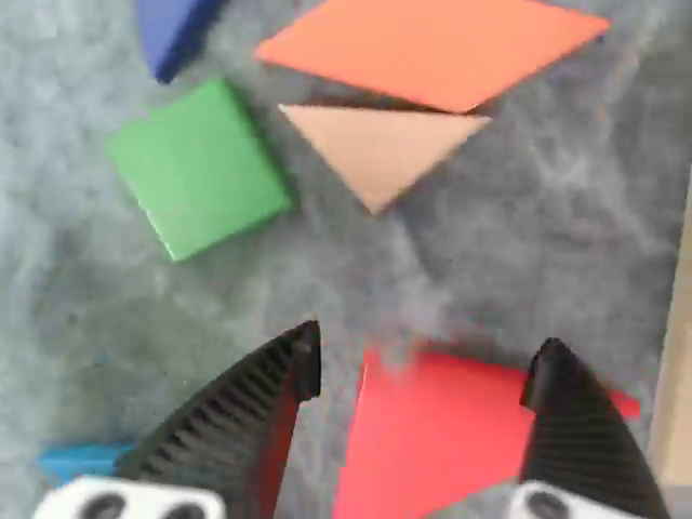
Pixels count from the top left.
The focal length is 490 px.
Down or up in the picture: which way must the red triangle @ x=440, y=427 go to end up at the block @ x=196, y=164?

Up.

Relative to the block @ x=196, y=164, is the red triangle on the left or the right in the image?

Right.

Is the block @ x=196, y=164 narrow enough for the robot's fingers, which open to 0.02 meters? (Y/N)

N.

